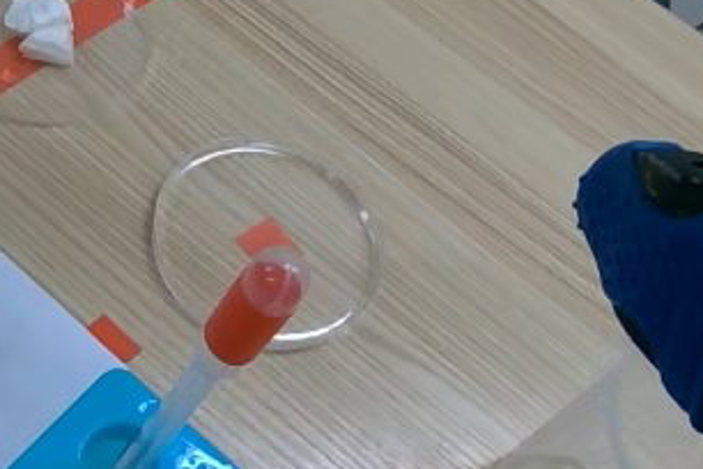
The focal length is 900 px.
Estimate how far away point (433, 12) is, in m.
0.473
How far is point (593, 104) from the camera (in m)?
0.466
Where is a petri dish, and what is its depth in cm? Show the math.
Pixel: (233, 198)
Endpoints: (155, 210), (377, 278)
Size in pixels = sqrt((377 - 155)**2 + (278 - 210)**2) = 232 px
Physical size ~ 9.2 cm
Depth = focal length * physical size / size in pixels = 900 * 9.2 / 232 = 35.7 cm
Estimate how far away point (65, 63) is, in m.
0.376
